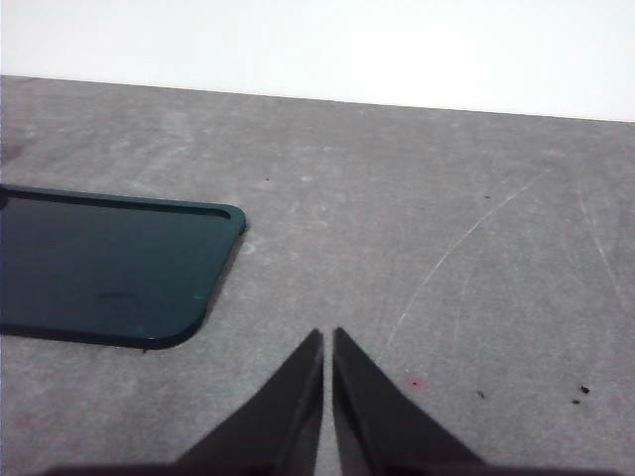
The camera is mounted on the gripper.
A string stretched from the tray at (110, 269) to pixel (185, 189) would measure 0.13 m.
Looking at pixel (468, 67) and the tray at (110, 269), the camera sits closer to the tray at (110, 269).
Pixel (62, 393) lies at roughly 0.24 m from the camera.
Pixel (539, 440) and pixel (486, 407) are 0.03 m apart.
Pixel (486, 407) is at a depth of 0.24 m.
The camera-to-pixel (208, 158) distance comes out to 0.49 m.
